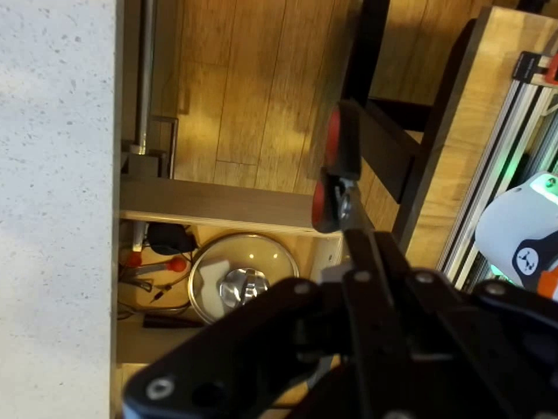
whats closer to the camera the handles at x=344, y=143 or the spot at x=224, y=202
The handles at x=344, y=143.
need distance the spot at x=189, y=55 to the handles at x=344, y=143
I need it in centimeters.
113.8 centimeters.
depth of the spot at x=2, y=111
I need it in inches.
14.8 inches.
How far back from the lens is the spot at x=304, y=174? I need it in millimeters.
1424 millimeters.
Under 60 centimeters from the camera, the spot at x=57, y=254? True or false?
True.
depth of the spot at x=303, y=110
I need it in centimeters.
132.3 centimeters.
